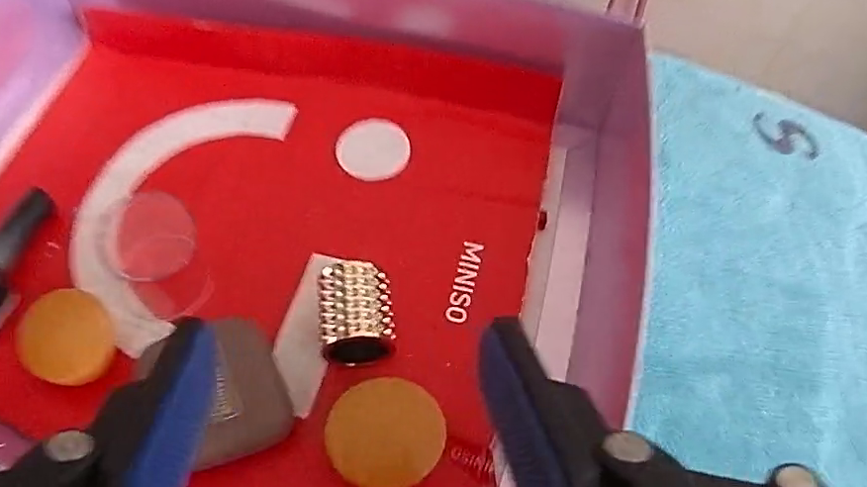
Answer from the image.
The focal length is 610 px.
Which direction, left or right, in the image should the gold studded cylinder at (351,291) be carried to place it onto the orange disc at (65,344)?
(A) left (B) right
A
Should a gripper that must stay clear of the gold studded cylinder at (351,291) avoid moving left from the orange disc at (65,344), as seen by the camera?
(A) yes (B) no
B
